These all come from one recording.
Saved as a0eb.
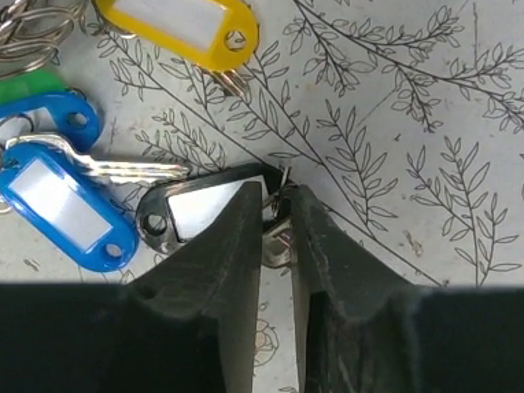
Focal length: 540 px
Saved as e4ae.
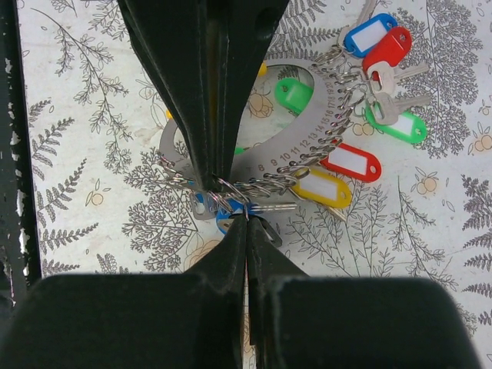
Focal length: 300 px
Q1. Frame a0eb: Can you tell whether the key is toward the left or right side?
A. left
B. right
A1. A

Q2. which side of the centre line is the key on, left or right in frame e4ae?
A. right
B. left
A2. A

